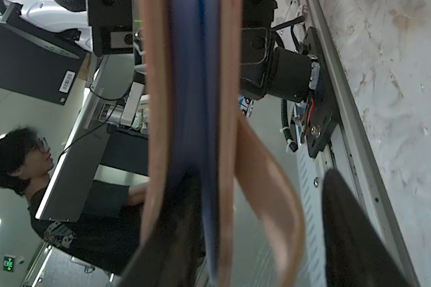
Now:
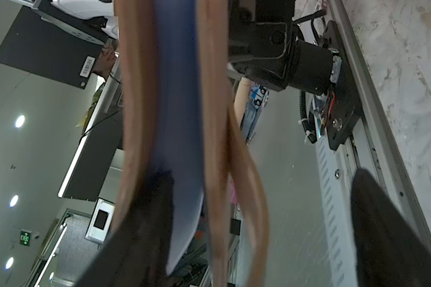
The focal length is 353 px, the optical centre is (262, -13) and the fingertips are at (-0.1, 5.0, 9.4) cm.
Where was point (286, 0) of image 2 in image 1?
[266, 6]
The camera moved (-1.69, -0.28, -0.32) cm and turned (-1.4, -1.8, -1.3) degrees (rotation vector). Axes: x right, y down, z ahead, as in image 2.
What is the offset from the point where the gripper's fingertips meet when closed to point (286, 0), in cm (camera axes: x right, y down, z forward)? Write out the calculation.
Match in image 1: (266, 6)
Lens distortion: small
With the camera's turn undone = (266, 6) rotated by (1.4, 1.8, 1.3) degrees = (277, -2)
Shift in x = 277 - 286 = -9 px, too small to triangulate
Depth by eye ≈ 20.6 cm
Right of the camera = (x - centre x) × depth / focal length = (286 - 262) × 20.6 / 353 = 1.4 cm
Down from the camera = (y - centre y) × depth / focal length = (0 - (-13)) × 20.6 / 353 = 0.8 cm
From the fingertips = (right, down, depth) - fingertips = (1.4, 0.8, 20.6) - (-0.1, 5.0, 9.4) = (1.5, -4.2, 11.2) cm
Between the fingers? no
